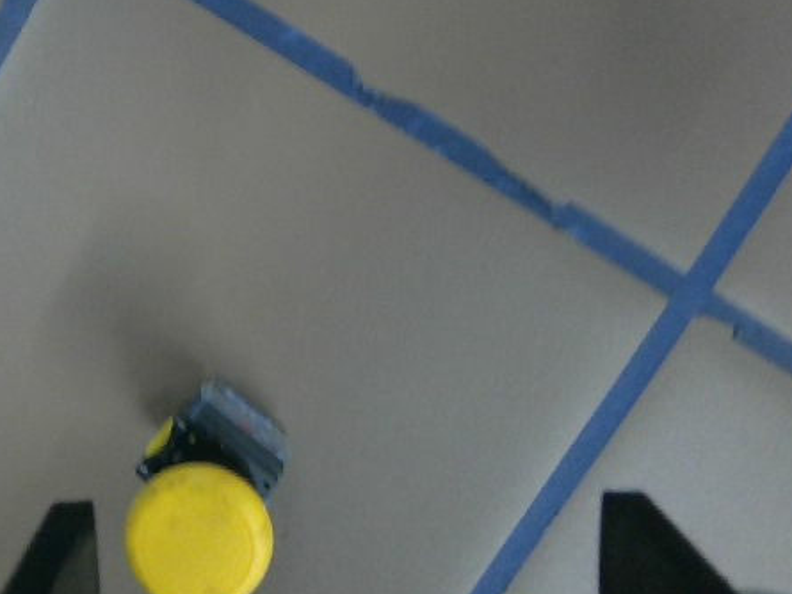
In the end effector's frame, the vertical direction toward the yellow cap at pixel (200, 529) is down.
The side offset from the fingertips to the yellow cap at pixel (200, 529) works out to 34 millimeters left.
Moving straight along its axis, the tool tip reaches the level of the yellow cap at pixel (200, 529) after 58 millimeters.
